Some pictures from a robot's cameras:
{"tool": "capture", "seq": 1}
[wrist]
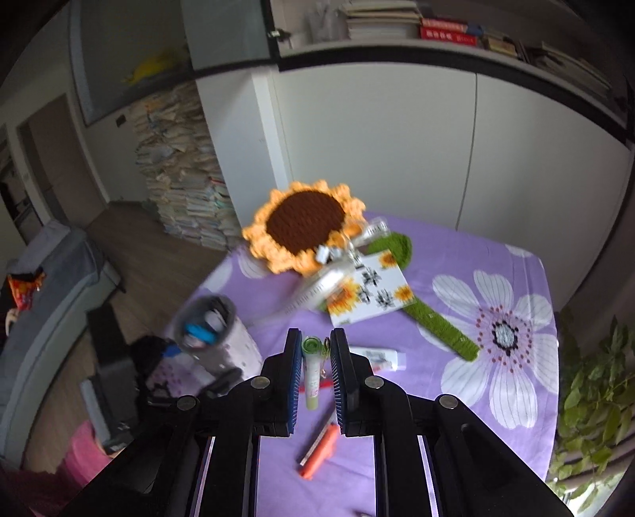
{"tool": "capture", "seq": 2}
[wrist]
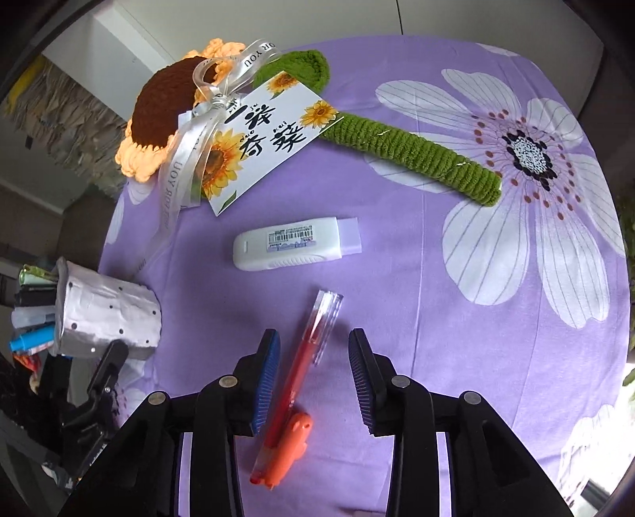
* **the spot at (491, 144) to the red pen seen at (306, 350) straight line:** 195 millimetres.
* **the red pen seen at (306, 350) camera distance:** 134 millimetres.
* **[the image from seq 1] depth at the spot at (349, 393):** 76 millimetres.
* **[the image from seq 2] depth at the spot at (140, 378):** 174 millimetres.
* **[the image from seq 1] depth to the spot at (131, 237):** 1665 millimetres.
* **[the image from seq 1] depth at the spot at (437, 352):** 263 millimetres.
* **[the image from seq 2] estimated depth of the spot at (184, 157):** 144 millimetres.
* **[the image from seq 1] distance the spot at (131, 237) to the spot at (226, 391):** 2131 millimetres.
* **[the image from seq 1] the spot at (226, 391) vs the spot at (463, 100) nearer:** The spot at (226, 391).
